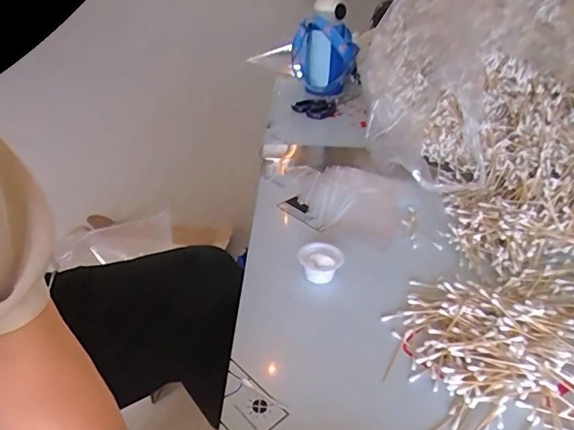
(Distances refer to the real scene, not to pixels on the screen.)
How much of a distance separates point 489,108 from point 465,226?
23.7 cm

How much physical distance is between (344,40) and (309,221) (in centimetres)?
56.3

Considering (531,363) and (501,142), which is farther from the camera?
(501,142)

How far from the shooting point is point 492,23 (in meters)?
0.728

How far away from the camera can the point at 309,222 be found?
2.222 feet

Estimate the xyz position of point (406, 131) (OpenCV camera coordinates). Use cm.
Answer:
(19.6, -13.8, 77.8)

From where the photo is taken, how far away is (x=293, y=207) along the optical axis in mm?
707

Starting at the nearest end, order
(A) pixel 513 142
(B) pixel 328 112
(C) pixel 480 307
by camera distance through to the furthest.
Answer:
(C) pixel 480 307, (A) pixel 513 142, (B) pixel 328 112

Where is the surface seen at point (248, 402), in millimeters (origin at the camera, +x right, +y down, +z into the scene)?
(-35, 171, 432)

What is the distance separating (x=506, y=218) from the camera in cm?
63.3

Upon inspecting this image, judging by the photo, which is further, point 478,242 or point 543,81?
point 543,81

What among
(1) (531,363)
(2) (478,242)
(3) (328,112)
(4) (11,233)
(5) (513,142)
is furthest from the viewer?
(3) (328,112)

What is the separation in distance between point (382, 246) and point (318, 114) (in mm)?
474

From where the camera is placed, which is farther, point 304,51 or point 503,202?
point 304,51

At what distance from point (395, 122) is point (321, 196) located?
0.670 feet

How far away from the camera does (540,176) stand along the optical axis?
2.254 feet

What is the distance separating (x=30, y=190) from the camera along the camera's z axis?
302mm

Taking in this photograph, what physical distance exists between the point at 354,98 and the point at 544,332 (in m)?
0.758

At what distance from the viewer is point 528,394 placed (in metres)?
0.439

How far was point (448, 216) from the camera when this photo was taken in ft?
2.190

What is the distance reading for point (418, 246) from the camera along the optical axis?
63.4 centimetres

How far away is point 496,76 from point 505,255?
12.16 inches

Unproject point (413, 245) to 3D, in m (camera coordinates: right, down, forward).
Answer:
(0.169, 0.041, 0.633)
